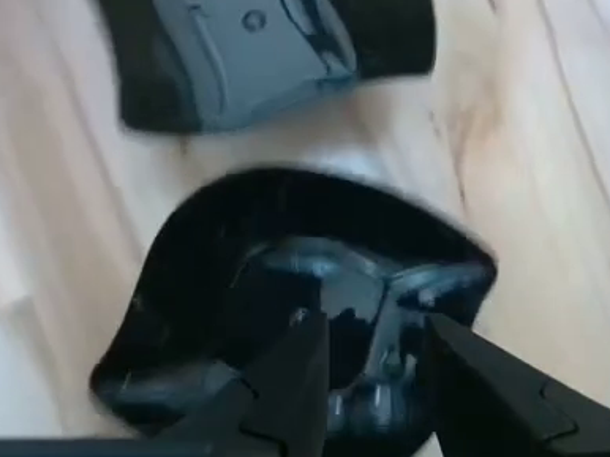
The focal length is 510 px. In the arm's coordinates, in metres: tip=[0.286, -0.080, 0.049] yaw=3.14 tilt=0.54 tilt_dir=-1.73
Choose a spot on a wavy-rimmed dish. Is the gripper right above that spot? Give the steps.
Wavy-rimmed dish: pixel (201, 301)
Going straight down, the gripper lands at: (355, 334)
Offset right in the image ≈ -0.042 m
Offset up in the image ≈ 0.008 m
Image right, in the arm's axes = (cos(yaw), sin(yaw)) = (cos(3.14), sin(3.14)) = (-1.000, 0.002)
Image up, in the arm's axes = (-sin(yaw), cos(yaw)) = (-0.002, -1.000)
Move = offset right × image right + offset up × image up = -0.042 × (-1.000, 0.002) + 0.008 × (-0.002, -1.000) = (0.042, -0.008) m
New position = tip + move = (0.286, -0.080) + (0.042, -0.008) = (0.328, -0.088) m
Length of the move = √(0.042² + (-0.008)²) = 0.043 m
Lined up (within 0.02 m)? 0.043 ≥ 0.02, so no
